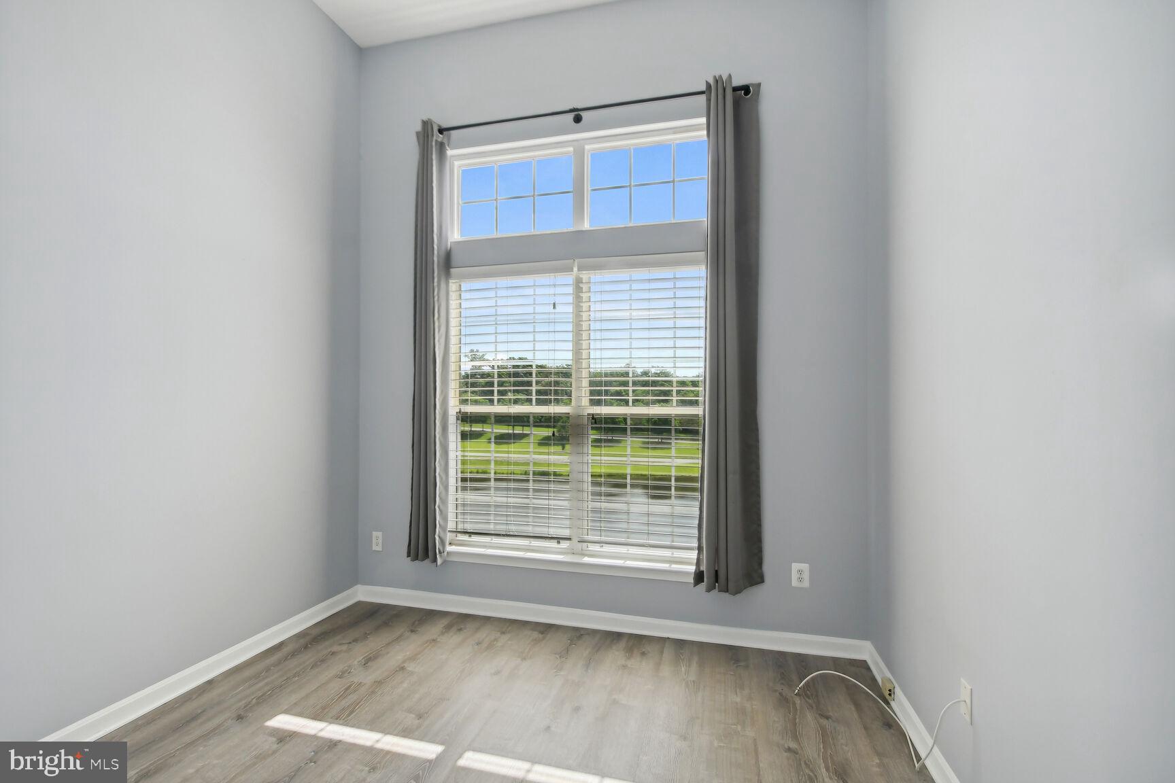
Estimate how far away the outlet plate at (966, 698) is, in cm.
152.5
